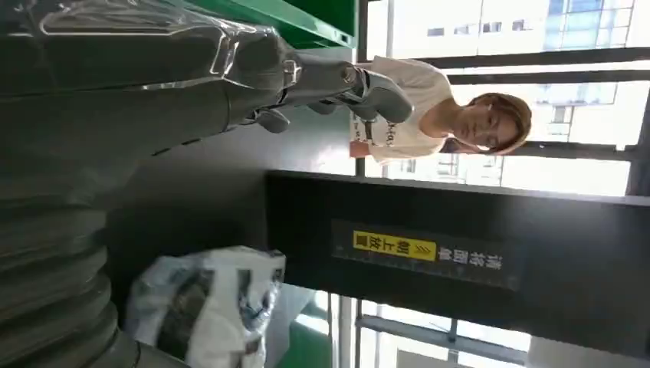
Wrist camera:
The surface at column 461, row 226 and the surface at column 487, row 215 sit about 1 inch from each other.
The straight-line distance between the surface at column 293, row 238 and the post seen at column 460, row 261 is 8 inches.
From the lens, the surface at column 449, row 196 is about 13 inches away.
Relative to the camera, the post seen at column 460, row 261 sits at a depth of 13 inches.
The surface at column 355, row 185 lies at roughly 15 inches from the camera.
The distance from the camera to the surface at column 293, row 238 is 16 inches.
